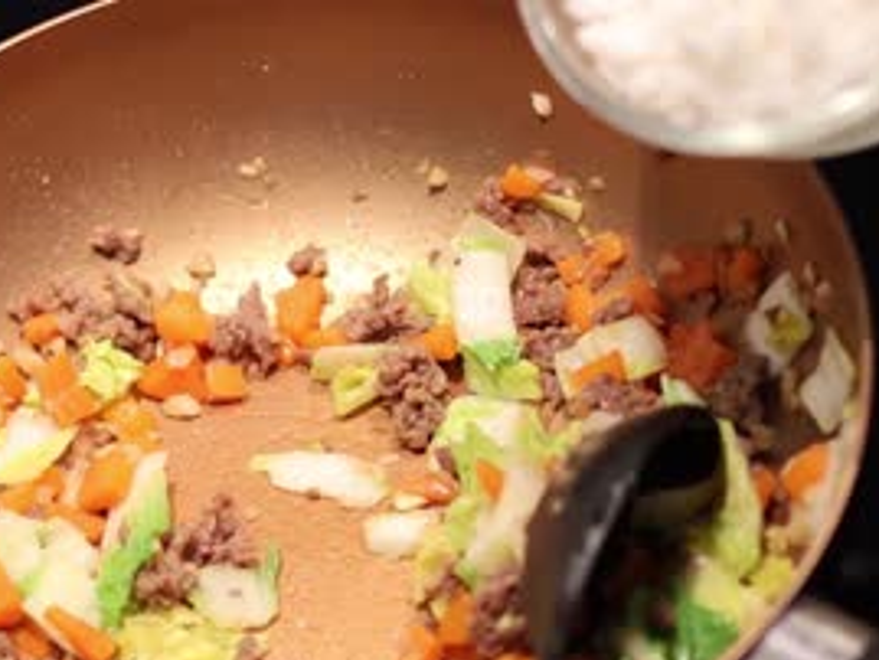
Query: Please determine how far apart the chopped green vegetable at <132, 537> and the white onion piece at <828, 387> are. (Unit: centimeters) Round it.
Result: 17 centimeters
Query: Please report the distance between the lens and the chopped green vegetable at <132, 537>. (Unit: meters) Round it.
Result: 0.71 meters
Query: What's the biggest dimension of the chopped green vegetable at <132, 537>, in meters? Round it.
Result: 0.04 meters
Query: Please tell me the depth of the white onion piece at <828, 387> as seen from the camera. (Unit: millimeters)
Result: 666 millimeters
